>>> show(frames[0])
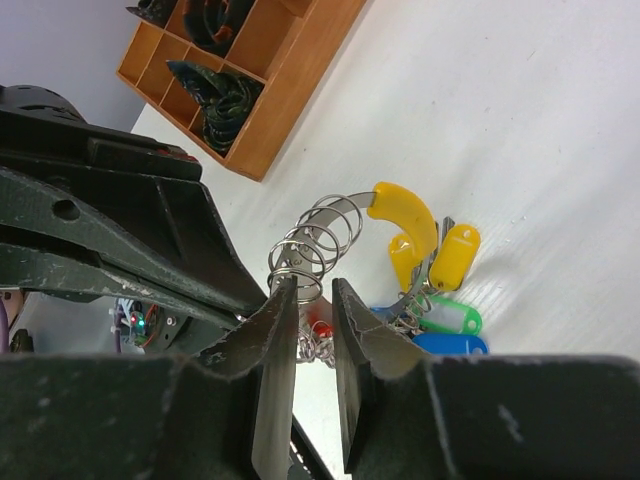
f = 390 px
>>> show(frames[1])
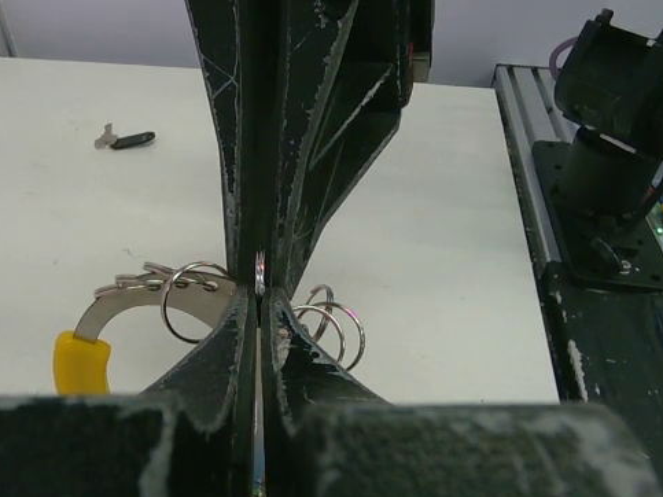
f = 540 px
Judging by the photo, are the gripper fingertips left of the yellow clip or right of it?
right
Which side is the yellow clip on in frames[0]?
right
